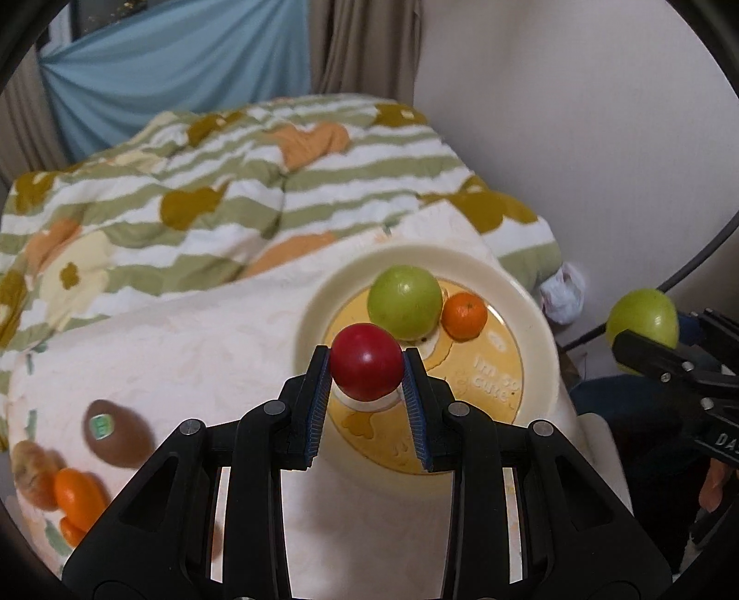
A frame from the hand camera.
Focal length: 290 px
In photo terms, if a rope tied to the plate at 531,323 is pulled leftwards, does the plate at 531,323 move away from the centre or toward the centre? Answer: toward the centre
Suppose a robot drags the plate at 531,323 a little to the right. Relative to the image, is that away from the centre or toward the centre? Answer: away from the centre
